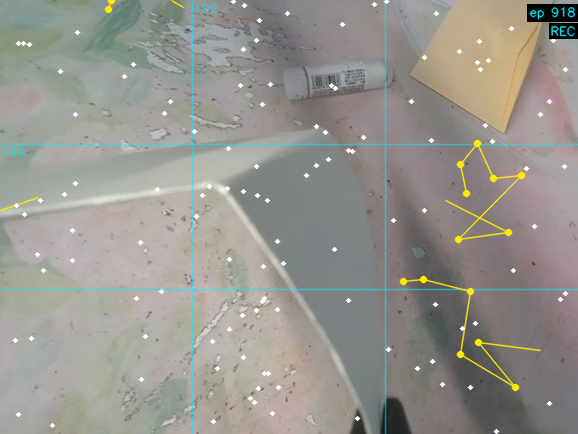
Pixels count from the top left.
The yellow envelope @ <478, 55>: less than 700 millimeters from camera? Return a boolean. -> True
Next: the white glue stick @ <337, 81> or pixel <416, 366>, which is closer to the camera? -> Pixel <416, 366>
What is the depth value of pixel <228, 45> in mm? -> 375 millimeters
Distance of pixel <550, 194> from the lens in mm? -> 338 millimeters
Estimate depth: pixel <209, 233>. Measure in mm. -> 310 millimeters
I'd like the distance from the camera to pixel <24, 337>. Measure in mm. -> 283 millimeters
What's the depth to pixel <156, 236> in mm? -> 308 millimeters
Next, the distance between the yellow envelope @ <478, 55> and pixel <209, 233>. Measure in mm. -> 329 millimeters
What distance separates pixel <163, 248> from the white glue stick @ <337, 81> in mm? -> 188 millimeters
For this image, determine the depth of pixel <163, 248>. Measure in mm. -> 305 millimeters
